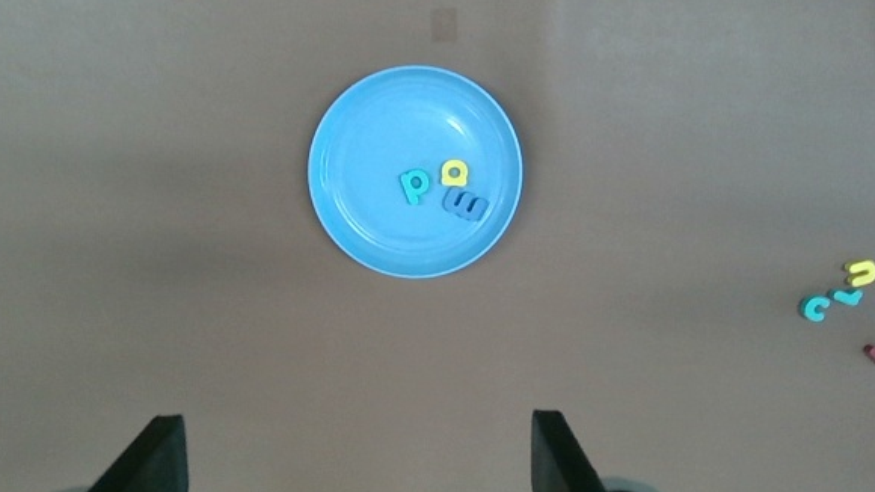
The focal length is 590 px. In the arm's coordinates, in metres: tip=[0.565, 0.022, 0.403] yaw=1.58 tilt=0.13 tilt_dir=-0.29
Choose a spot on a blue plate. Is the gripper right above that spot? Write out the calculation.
Blue plate: pixel (396, 207)
Spot straight below the gripper: (403, 180)
Offset right in the picture ≈ -0.008 m
Offset up in the picture ≈ -0.027 m
Picture right, in the arm's axes = (cos(yaw), sin(yaw)) = (cos(1.58), sin(1.58)) = (-0.009, 1.000)
Picture up, in the arm's axes = (-sin(yaw), cos(yaw)) = (-1.000, -0.009)
Move = offset right · picture right + offset up · picture up = -0.008 · (-0.009, 1.000) + (-0.027) · (-1.000, -0.009) = (0.027, -0.008) m
Goal = tip + move = (0.565, 0.022) + (0.027, -0.008) = (0.592, 0.014) m
Length of the move = √(0.027² + (-0.008)²) = 0.028 m
Lined up (within 0.02 m)? 0.028 ≥ 0.02, so no
